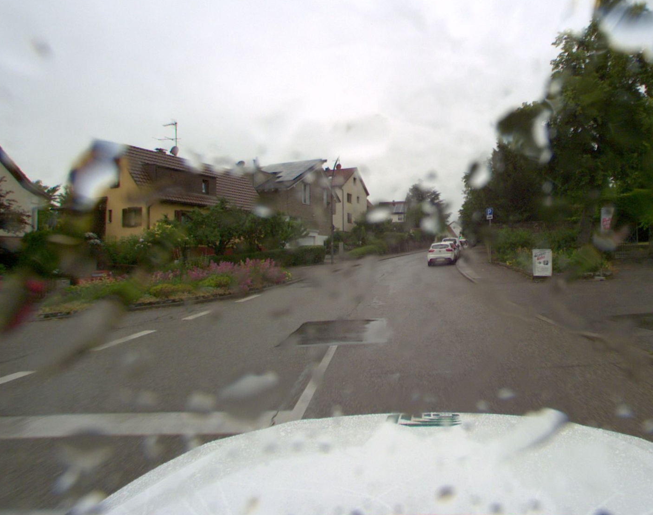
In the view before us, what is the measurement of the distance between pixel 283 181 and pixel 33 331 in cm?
3664

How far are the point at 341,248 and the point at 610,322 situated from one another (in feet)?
138

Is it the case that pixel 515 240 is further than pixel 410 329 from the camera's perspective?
Yes

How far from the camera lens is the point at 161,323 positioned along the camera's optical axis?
11011 millimetres

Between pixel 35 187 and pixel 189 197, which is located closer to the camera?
pixel 35 187

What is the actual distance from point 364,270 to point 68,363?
1952 centimetres

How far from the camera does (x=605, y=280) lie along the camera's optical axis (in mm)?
13085

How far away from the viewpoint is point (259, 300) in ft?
46.8

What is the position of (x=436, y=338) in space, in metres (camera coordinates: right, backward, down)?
(1.80, -7.00, 1.29)

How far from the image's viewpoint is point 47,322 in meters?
12.6

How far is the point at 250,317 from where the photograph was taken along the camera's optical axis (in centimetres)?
1089

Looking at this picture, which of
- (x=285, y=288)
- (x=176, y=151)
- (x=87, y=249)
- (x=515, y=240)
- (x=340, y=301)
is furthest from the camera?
(x=176, y=151)

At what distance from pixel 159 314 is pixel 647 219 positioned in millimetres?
19875

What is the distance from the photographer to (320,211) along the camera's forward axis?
50.8 m

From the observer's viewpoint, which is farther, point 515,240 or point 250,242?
point 250,242

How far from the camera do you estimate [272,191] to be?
4668cm

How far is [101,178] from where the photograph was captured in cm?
3093

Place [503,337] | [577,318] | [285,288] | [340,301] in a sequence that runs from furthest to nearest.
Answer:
[285,288] > [340,301] > [577,318] > [503,337]

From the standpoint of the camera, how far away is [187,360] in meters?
7.08

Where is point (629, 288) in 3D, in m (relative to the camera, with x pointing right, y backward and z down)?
(8.03, -10.58, 0.82)

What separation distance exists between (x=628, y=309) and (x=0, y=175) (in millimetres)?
25659

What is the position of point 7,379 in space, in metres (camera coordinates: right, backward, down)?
(-3.93, -6.76, 1.52)

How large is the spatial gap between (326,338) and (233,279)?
908 centimetres
